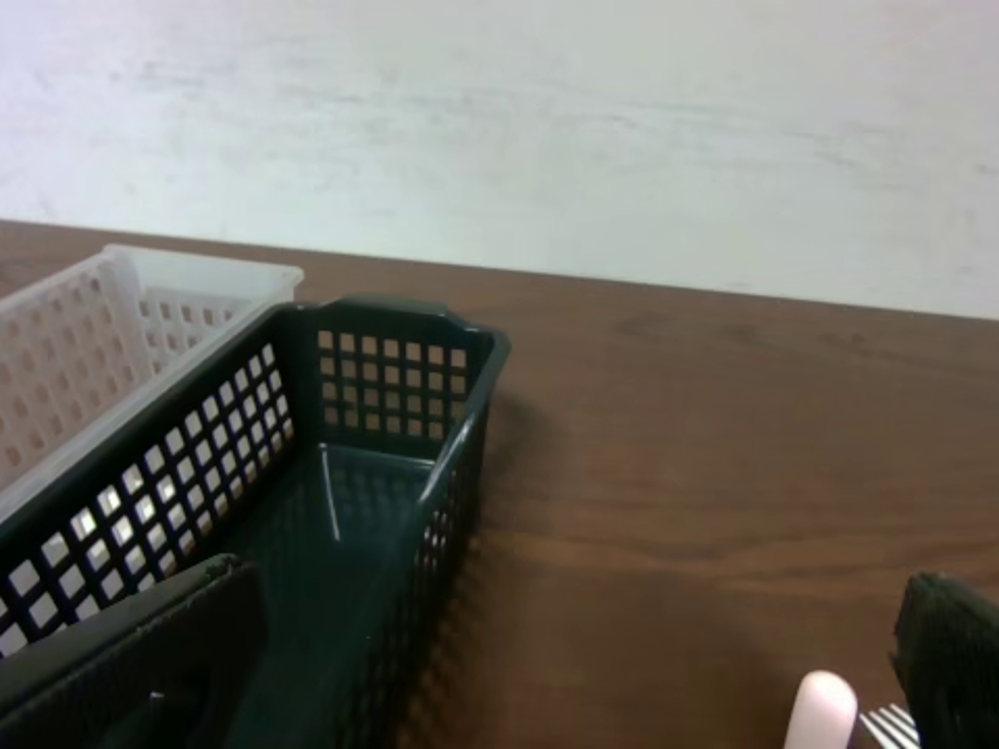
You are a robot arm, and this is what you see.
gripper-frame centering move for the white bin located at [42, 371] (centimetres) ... left: 28.4; down: 7.6
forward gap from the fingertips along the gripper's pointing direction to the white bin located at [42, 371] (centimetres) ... 24.9
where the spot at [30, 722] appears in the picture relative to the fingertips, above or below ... below
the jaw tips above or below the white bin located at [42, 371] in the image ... below
